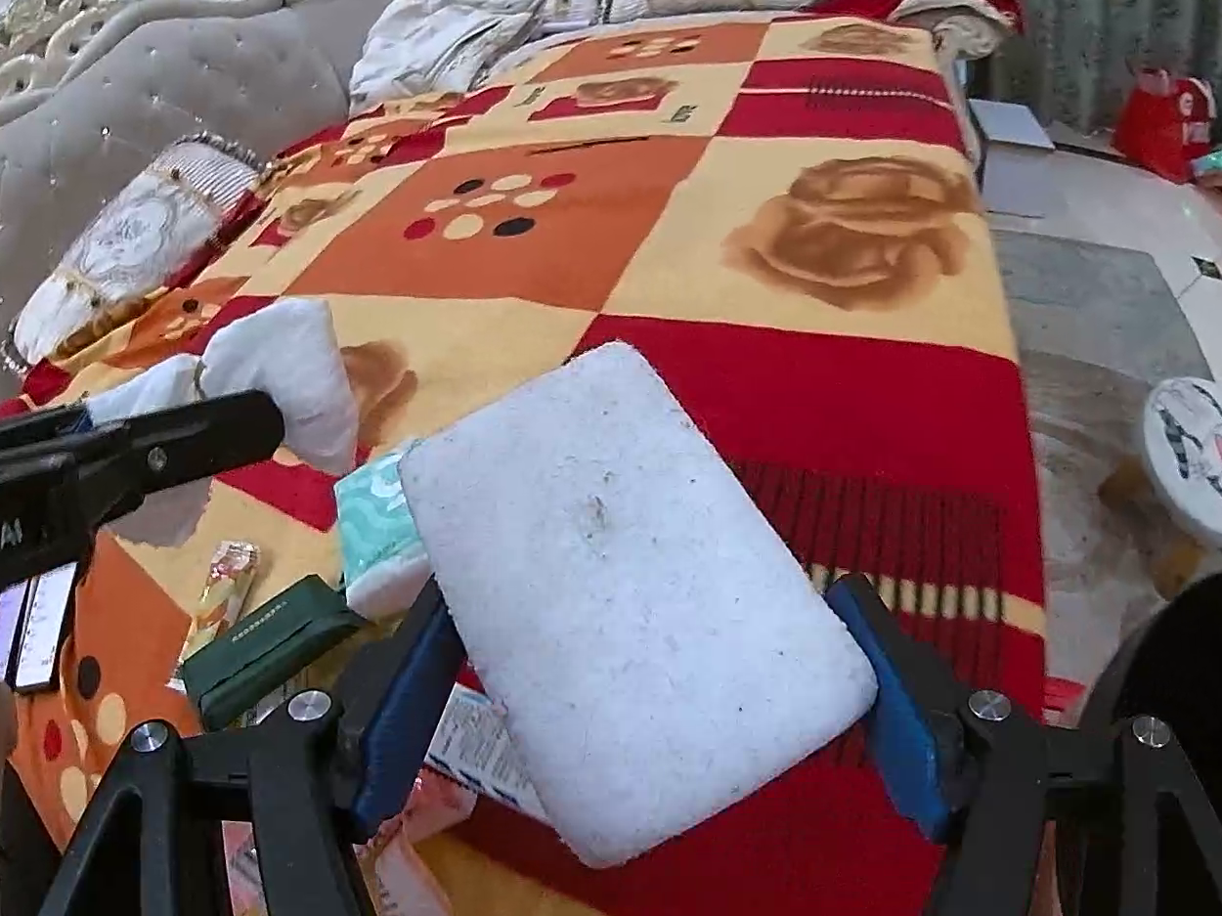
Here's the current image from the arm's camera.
To pick up the white foam slab at (x=635, y=596), how wide is it across? Answer in a sentence.
Answer:
Edge to edge, the white foam slab at (x=635, y=596) spans 55 millimetres.
how far the dark green box at (x=274, y=650) from the teal tissue pack at (x=374, y=524)
Answer in a sentence.
Answer:
distance from the dark green box at (x=274, y=650) to the teal tissue pack at (x=374, y=524) is roughly 69 millimetres
For this image, determine the depth of the teal tissue pack at (x=374, y=524). Answer in a sentence.
Answer:
Seen from the camera, the teal tissue pack at (x=374, y=524) lies at a depth of 230 millimetres.
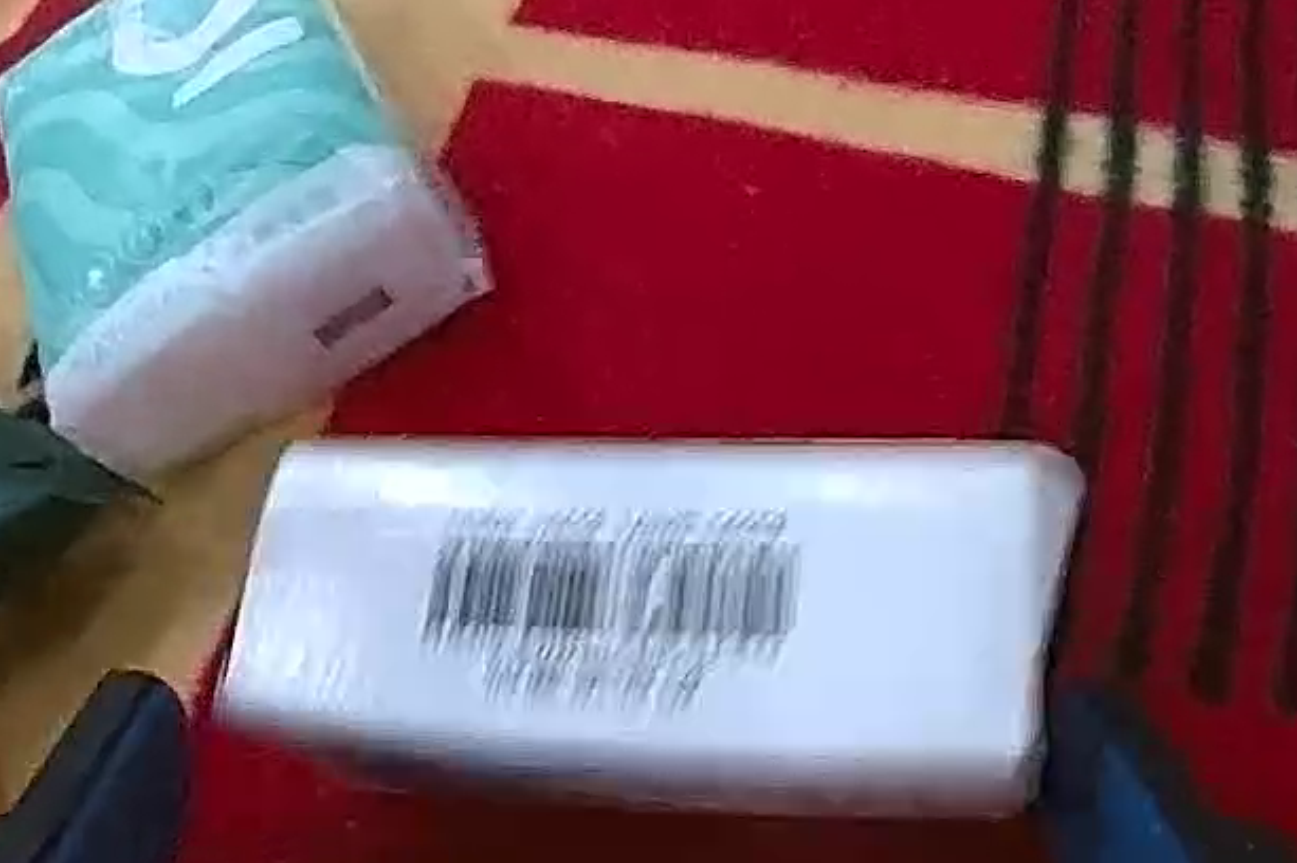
To pick up the white barcoded box at (x=659, y=627), how wide is it across? Answer in a sentence.
Answer:
Edge to edge, the white barcoded box at (x=659, y=627) spans 31 millimetres.
For this image, determine the depth of the white barcoded box at (x=659, y=627). Answer in a sentence.
Answer:
Seen from the camera, the white barcoded box at (x=659, y=627) lies at a depth of 107 millimetres.
